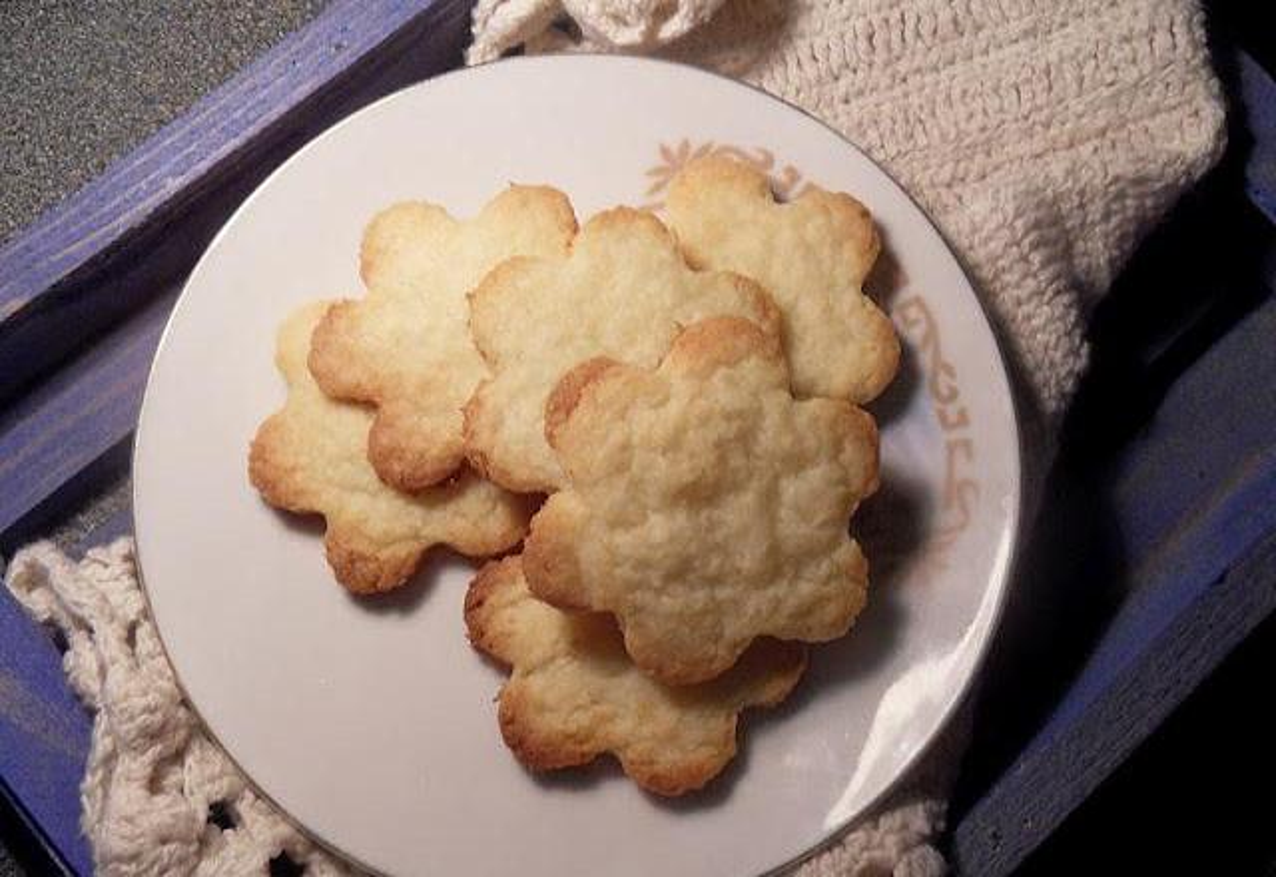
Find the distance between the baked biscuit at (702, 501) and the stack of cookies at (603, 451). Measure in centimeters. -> 2.3 cm
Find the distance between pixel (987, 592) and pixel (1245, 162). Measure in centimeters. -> 13.3 cm
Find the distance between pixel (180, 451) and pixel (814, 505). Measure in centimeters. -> 14.1 cm
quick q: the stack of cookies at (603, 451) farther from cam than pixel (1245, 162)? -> No
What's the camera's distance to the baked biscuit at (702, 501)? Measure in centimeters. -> 41.6 cm
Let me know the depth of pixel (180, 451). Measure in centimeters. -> 45.9 cm
